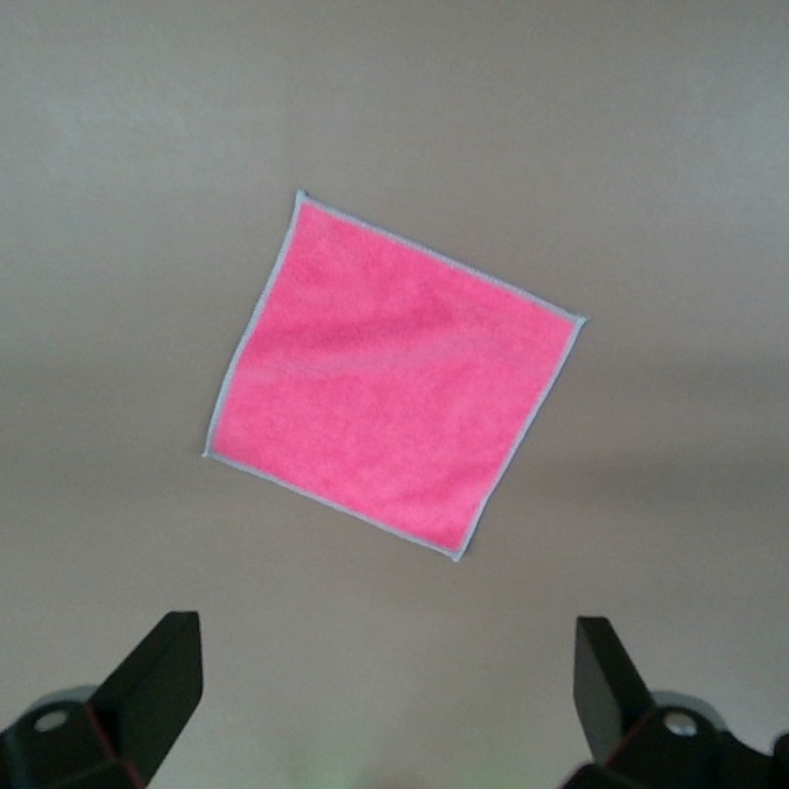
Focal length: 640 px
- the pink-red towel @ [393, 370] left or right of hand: Left
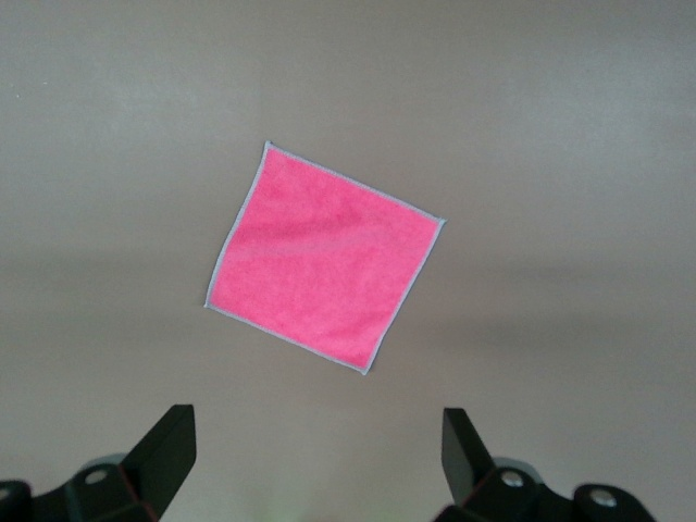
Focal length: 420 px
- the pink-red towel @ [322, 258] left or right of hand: Left
